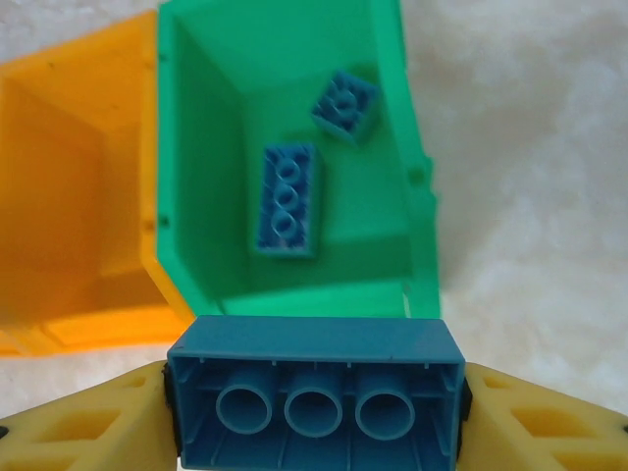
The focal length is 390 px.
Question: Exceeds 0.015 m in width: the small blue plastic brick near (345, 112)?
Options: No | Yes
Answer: Yes

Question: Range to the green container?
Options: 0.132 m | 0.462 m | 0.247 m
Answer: 0.247 m

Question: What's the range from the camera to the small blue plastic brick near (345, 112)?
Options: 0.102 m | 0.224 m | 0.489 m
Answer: 0.224 m

